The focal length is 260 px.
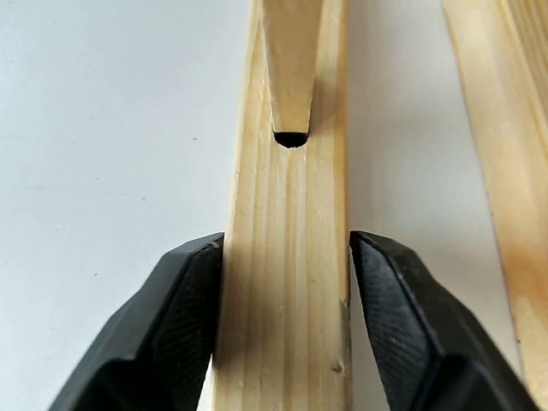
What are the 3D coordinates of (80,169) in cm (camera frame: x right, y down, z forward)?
(-9.0, -2.4, 11.6)

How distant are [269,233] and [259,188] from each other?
17 mm

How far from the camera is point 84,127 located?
122 millimetres

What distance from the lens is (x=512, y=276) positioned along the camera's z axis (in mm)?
118

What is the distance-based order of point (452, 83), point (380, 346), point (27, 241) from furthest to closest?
1. point (452, 83)
2. point (27, 241)
3. point (380, 346)

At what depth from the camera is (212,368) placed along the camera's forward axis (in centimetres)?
7.5

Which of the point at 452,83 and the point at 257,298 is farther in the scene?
the point at 452,83

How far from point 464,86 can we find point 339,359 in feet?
0.528

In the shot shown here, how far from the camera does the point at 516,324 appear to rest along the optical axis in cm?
11.7

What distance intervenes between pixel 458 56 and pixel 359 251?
146mm

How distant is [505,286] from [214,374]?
0.437 ft

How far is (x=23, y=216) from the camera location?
109 millimetres

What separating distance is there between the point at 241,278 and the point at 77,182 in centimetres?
9.1

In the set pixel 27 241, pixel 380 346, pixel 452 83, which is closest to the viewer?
pixel 380 346

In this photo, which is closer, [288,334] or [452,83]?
[288,334]

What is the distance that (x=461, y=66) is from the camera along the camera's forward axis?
0.147 metres

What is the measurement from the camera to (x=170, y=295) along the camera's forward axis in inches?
2.34

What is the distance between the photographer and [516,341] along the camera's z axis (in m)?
0.117

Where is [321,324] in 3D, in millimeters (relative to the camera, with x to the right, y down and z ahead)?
(11, 30, 77)

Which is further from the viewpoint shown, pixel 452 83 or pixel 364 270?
pixel 452 83

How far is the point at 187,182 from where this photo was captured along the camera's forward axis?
11.7 centimetres

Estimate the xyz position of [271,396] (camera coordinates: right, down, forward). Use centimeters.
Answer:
(-0.3, 4.8, 7.2)

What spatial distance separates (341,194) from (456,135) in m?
0.099
